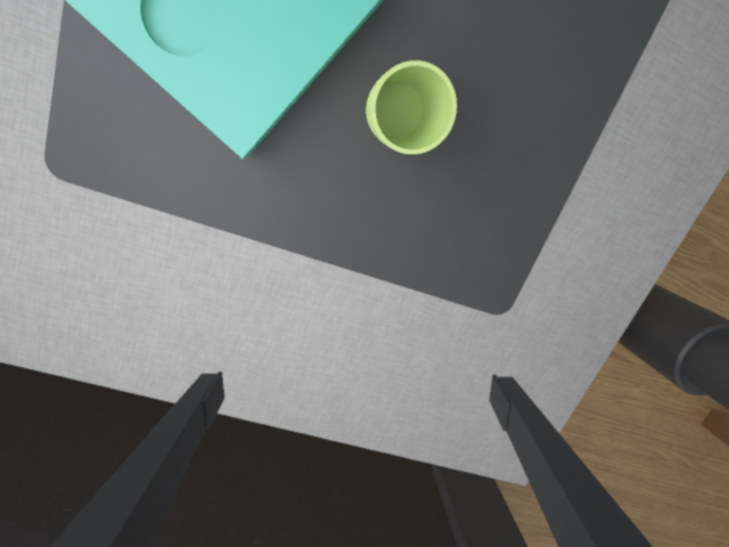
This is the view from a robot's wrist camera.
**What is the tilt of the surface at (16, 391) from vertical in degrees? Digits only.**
0

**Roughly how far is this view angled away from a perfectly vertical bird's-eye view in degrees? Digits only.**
21

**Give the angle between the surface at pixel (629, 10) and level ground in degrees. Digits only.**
0

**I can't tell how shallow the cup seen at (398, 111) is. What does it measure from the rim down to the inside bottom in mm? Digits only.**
67

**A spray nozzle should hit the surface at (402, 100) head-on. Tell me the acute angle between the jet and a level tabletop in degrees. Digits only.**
90

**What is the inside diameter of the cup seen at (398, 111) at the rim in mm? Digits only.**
52

